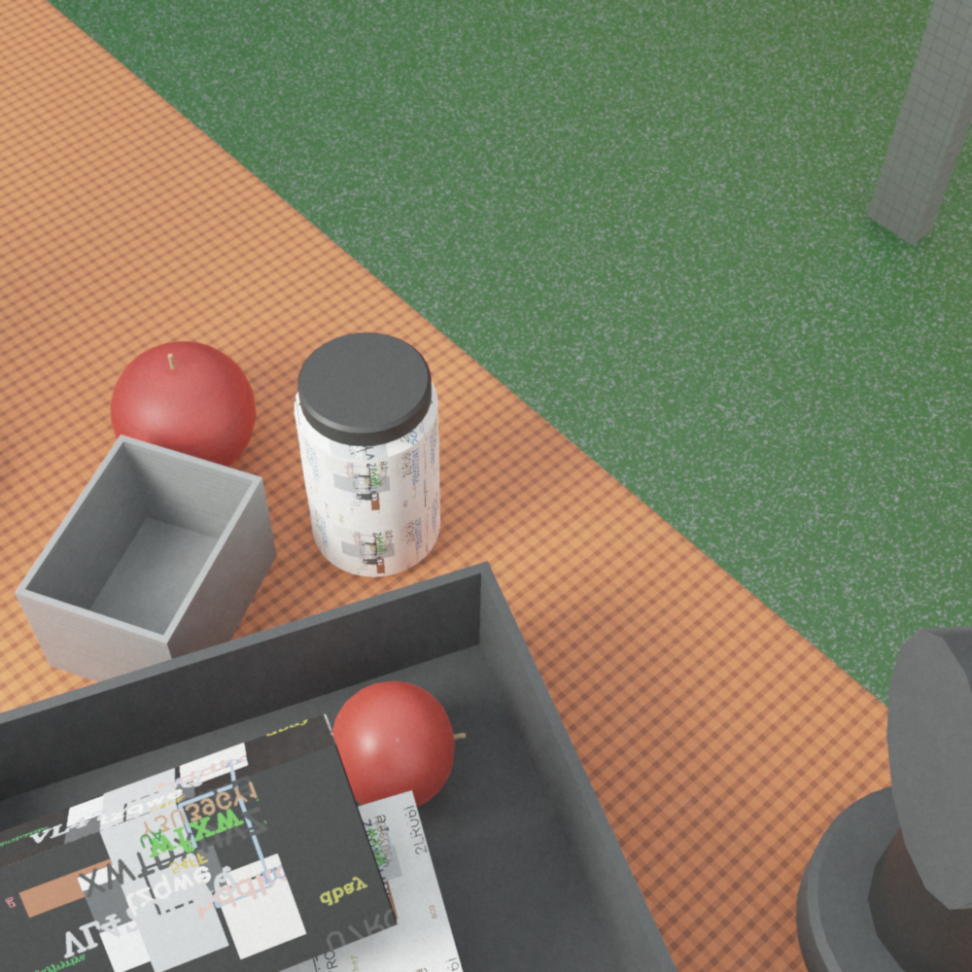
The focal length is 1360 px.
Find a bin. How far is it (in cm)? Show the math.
Pixel: (149, 563)
Edge pixels: (83, 675), (223, 465)
Size in pixels = sqrt((223 - 83)^2 + (675 - 465)^2) = 252 px
Real size: about 13.6 cm
Distance from the camera = focal length * real size / size in pixels = 1360 * 13.6 / 252 = 73.4 cm
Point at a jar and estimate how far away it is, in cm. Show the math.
Pixel: (369, 452)
Edge pixels: (301, 455), (438, 453)
Size in pixels = sqrt((438 - 301)^2 + (455 - 453)^2) = 137 px
Real size: about 7.2 cm
Distance from the camera = focal length * real size / size in pixels = 1360 * 7.2 / 137 = 71.5 cm
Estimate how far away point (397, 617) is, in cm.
69.8
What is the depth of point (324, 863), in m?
0.561
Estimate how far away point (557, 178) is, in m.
2.294
